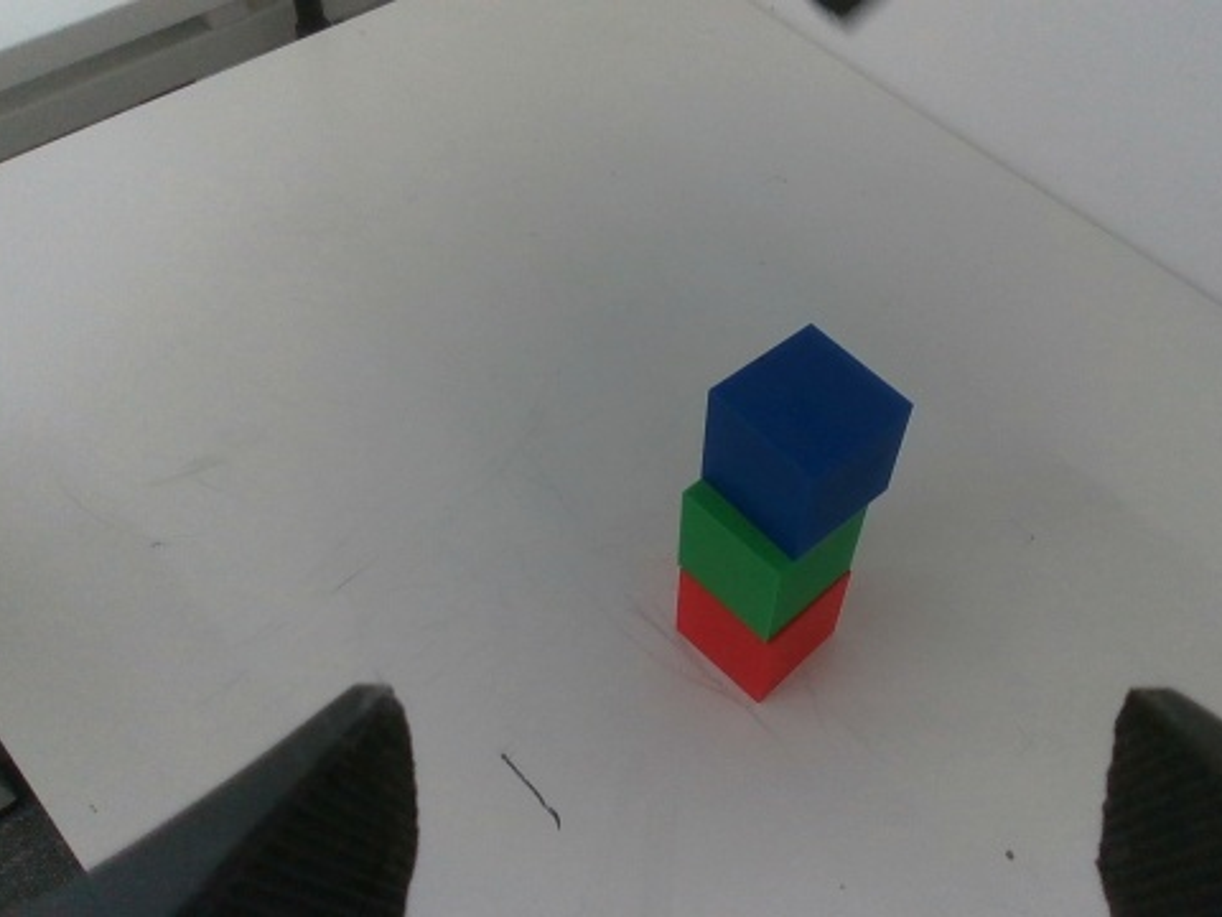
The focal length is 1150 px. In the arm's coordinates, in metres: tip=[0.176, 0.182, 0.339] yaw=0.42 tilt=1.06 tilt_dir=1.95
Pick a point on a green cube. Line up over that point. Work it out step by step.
Green cube: pixel (765, 584)
Spot straight below the gripper: below the image
Offset right in the image ~ 0.032 m
Offset up in the image ~ 0.180 m
Image right, in the arm's axes = (cos(yaw), sin(yaw)) = (cos(0.42), sin(0.42)) = (0.913, 0.408)
Image up, in the arm's axes = (-sin(yaw), cos(yaw)) = (-0.408, 0.913)
Move = offset right * image right + offset up * image up = 0.032 * (0.913, 0.408) + 0.180 * (-0.408, 0.913) = (-0.044, 0.177) m
New position = tip + move = (0.176, 0.182) + (-0.044, 0.177) = (0.132, 0.359) m
Distance to move = sqrt((-0.044)**2 + 0.177**2) = 0.182 m
Lined up to begin with (within 0.02 m)? 0.182 >= 0.02, so no
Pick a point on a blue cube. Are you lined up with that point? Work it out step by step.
Blue cube: pixel (803, 411)
Spot straight below the gripper: below the image
Offset right in the image ~ 0.038 m
Offset up in the image ~ 0.206 m
Image right, in the arm's axes = (cos(yaw), sin(yaw)) = (cos(0.42), sin(0.42)) = (0.913, 0.408)
Image up, in the arm's axes = (-sin(yaw), cos(yaw)) = (-0.408, 0.913)
Move = offset right * image right + offset up * image up = 0.038 * (0.913, 0.408) + 0.206 * (-0.408, 0.913) = (-0.049, 0.204) m
New position = tip + move = (0.176, 0.182) + (-0.049, 0.204) = (0.127, 0.386) m
Distance to move = sqrt((-0.049)**2 + 0.204**2) = 0.210 m
Lined up (within 0.02 m)? 0.210 >= 0.02, so no
